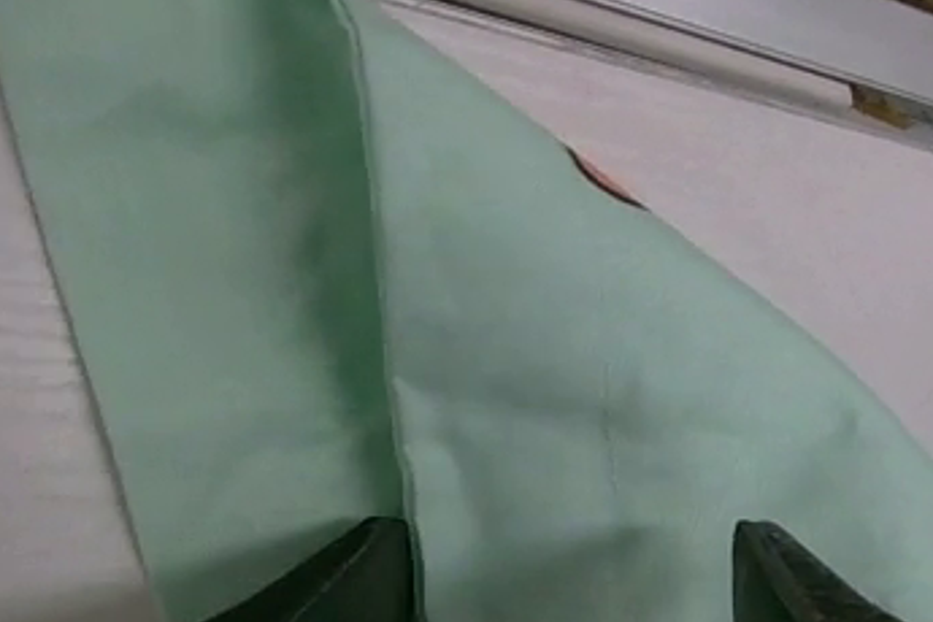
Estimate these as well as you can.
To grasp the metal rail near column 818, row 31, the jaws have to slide right.
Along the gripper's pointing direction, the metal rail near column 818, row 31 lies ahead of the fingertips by 0.10 m.
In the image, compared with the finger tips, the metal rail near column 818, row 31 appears higher.
